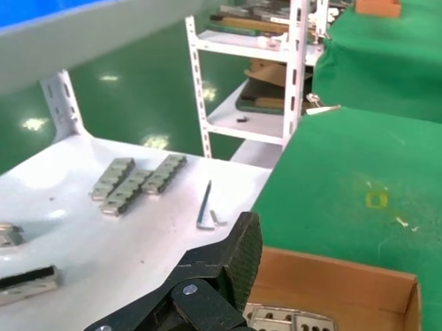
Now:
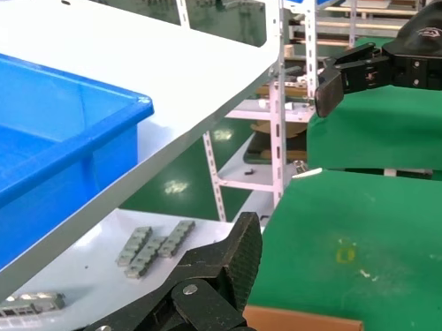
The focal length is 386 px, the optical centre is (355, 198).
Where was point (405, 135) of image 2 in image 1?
[421, 86]
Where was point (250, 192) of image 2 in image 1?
[243, 140]
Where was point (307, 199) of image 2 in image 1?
[325, 136]
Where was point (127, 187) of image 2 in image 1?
[111, 27]
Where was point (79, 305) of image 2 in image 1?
[41, 242]
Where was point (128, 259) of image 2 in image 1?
[105, 193]
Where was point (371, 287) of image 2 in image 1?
[412, 237]
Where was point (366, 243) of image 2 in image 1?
[400, 188]
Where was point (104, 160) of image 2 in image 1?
out of view
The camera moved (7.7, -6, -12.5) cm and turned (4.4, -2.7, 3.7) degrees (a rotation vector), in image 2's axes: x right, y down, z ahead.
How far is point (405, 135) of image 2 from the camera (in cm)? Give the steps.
Same point in image 1: (421, 86)
Lens distortion: small
Without the rotation = (421, 86) rotated by (-4.4, 2.7, -3.7) degrees = (432, 112)
Disparity in x = 432 − 405 = 27 px
Pixels from centre = 432 − 355 = 77 px
Depth = (focal length × move right − pixels from centre × move ahead) / disparity = (386 × 7.7 − 77 × (-12.5)) / 27 = (2972.2 − (-962.5)) / 27 = 3934.7 / 27 = 145.7 cm
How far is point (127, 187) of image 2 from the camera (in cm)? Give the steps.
Same point in image 1: (111, 27)
Lens distortion: small
Without the rotation = (111, 27) rotated by (-4.4, 2.7, -3.7) degrees = (133, 80)
Disparity in y = 80 − 187 = -107 px
Pixels from centre = 80 − 198 = -118 px
Depth = (focal length × move down − pixels from centre × move ahead) / disparity = (386 × (-6) − (-118) × (-12.5)) / (-107) = (-2316 − 1475) / (-107) = -3791 / (-107) = 35.4 cm
